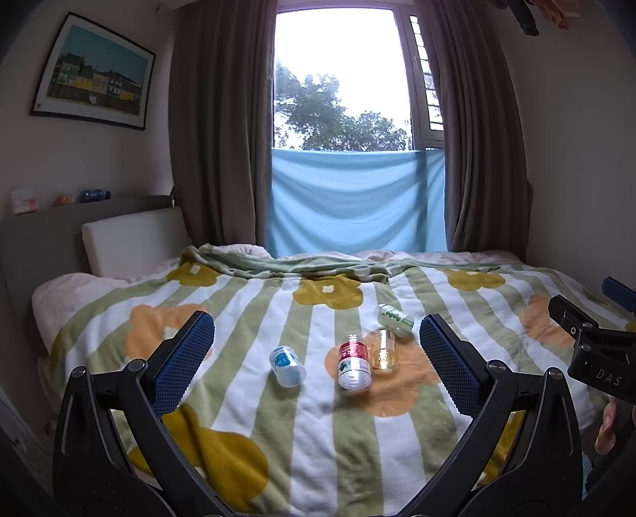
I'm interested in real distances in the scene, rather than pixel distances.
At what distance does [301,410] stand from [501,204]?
1.45m

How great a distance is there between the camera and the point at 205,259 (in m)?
0.95

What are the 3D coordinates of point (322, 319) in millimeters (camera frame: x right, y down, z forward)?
(14, 219, 688)

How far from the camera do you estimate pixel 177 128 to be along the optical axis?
1129mm

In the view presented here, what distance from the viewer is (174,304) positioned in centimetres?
64.5

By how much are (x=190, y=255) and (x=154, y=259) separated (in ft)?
0.72

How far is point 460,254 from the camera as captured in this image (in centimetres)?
113.4

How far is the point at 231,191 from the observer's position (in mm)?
1175

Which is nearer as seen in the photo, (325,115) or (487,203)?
(487,203)

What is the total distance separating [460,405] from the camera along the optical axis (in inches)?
2.56

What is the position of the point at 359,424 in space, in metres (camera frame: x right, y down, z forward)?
(0.070, 0.306, 0.327)

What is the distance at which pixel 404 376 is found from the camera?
0.43m

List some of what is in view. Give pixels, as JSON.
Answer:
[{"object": "window", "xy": [342, 76]}]

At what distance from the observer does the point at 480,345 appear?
0.47 meters

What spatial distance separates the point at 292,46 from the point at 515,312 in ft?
5.91

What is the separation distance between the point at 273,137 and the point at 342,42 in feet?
2.65

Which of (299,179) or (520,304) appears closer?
(520,304)

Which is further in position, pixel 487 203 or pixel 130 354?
pixel 487 203
